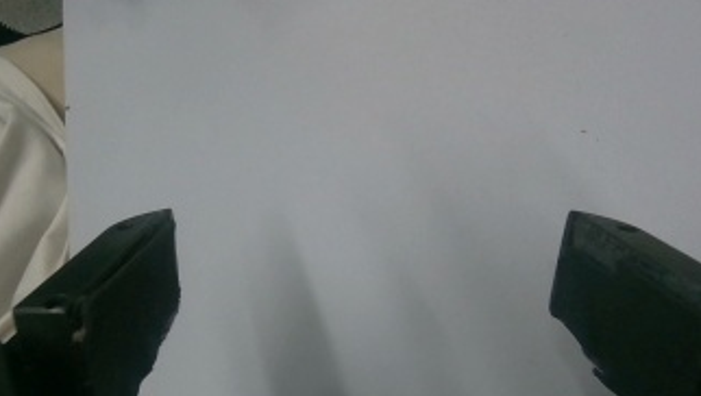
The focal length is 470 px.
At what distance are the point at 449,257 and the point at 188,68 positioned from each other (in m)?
0.146

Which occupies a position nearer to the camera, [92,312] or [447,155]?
[92,312]

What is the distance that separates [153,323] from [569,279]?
0.076m

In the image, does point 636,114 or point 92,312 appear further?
point 636,114

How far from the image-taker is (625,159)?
0.552 ft

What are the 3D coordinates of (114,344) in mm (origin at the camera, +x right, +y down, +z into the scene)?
(-35, 22, 67)

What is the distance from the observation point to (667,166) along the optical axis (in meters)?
0.166

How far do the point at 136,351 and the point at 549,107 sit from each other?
0.546 ft

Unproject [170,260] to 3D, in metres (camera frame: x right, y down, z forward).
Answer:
(-0.034, 0.012, 0.088)

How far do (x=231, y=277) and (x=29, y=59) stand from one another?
260mm

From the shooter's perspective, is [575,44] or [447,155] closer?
[447,155]

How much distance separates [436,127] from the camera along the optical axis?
0.183m

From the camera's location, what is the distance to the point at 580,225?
0.288 feet

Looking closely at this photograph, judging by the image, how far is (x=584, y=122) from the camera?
17.9 centimetres

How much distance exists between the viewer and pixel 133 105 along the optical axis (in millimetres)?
205

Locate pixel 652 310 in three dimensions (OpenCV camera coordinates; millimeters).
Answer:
(44, 16, 72)

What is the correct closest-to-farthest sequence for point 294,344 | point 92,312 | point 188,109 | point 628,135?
point 92,312, point 294,344, point 628,135, point 188,109

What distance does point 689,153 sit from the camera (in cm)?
16.8

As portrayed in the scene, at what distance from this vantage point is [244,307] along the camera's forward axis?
0.487ft

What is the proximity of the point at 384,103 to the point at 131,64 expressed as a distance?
0.125 metres

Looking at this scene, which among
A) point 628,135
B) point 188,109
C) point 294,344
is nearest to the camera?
point 294,344

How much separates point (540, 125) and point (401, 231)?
0.068 metres

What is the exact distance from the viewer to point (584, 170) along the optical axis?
167mm
